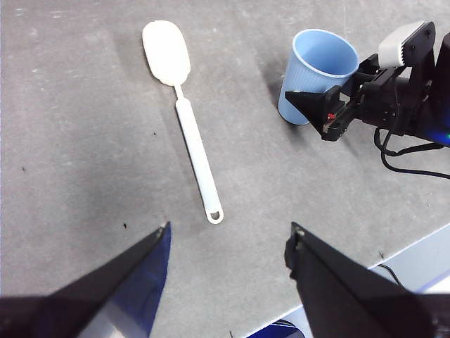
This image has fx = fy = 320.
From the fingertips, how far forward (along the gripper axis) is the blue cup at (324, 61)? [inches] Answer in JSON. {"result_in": 12.9}
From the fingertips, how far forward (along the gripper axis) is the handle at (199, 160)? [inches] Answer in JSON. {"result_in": 10.2}
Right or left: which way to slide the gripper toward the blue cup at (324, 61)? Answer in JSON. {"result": "right"}
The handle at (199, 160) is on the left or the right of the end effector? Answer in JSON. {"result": "left"}
